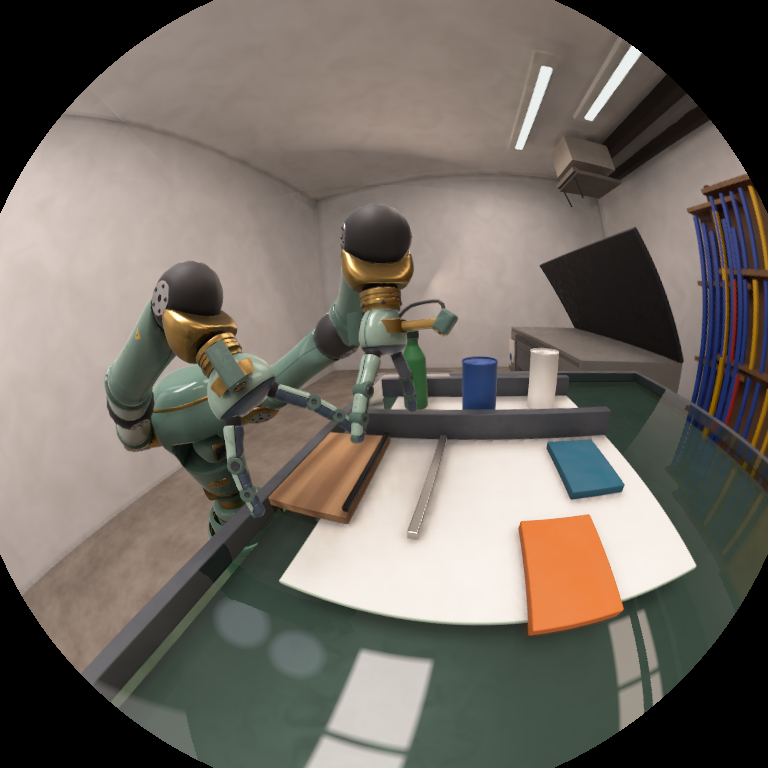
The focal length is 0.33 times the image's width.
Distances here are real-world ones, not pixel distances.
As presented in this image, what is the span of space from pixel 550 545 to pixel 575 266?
2410 mm

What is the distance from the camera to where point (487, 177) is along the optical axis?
2.952 meters

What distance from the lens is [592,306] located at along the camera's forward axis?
5.674ft

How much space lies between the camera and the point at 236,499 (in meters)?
0.583

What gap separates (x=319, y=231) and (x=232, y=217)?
2.154 metres

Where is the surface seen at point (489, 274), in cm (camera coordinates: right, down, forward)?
(167.5, -173.8, 352.3)

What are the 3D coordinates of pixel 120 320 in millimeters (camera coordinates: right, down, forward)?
(-2039, -491, 1147)

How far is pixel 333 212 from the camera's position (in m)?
3.821

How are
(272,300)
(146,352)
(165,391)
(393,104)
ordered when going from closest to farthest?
(146,352)
(165,391)
(393,104)
(272,300)

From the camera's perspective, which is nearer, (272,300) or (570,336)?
(570,336)

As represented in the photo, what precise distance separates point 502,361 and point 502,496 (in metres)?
4.080

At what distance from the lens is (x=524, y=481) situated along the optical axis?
0.967 feet

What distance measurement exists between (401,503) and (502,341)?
13.380 ft

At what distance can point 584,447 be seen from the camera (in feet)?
1.016

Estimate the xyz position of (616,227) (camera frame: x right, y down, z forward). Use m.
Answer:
(3.687, -2.482, 2.223)

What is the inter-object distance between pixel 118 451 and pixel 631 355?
3.672 metres

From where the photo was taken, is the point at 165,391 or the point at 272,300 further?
the point at 272,300

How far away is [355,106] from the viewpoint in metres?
1.438

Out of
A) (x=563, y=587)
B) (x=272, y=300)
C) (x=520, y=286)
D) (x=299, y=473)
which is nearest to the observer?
(x=563, y=587)

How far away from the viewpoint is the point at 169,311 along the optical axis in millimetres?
133

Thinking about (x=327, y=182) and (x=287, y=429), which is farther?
(x=327, y=182)

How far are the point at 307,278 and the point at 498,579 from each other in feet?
14.212

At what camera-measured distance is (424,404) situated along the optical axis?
57.2cm
